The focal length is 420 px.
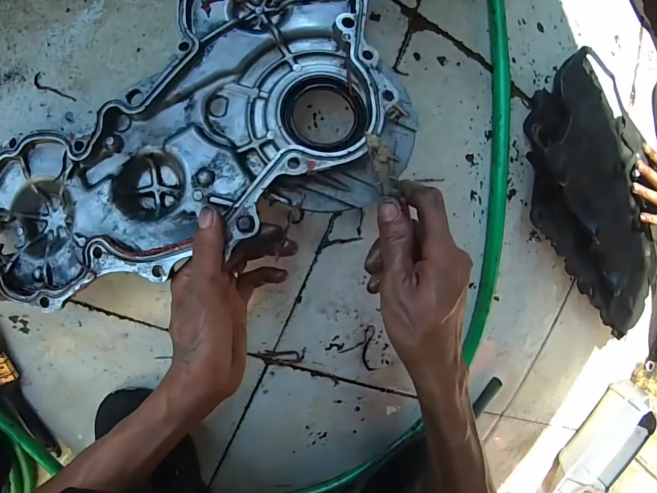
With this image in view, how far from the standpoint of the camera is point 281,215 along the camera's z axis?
0.39 metres

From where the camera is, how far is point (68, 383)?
35.5cm

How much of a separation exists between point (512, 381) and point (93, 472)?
564 millimetres

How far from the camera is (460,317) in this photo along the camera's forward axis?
0.30 metres

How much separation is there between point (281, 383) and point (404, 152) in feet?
0.90

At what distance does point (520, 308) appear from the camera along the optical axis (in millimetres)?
528

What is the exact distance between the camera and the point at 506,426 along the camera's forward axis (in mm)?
598

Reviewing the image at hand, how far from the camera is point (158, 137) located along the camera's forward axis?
305 mm

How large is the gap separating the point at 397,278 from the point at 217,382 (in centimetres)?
14.7

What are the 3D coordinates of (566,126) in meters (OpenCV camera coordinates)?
(0.300, -0.152, 0.441)

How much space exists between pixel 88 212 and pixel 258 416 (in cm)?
29.1

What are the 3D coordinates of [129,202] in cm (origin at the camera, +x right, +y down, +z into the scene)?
(-16.2, -3.9, 31.4)

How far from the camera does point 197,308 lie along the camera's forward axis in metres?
0.26

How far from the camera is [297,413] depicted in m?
0.46

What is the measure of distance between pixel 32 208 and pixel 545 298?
2.070 ft

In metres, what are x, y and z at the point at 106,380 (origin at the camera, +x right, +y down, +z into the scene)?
(-0.227, 0.138, 0.369)

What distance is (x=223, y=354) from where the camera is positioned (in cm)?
27.5

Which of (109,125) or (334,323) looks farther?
(334,323)

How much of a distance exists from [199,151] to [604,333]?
71.9 cm
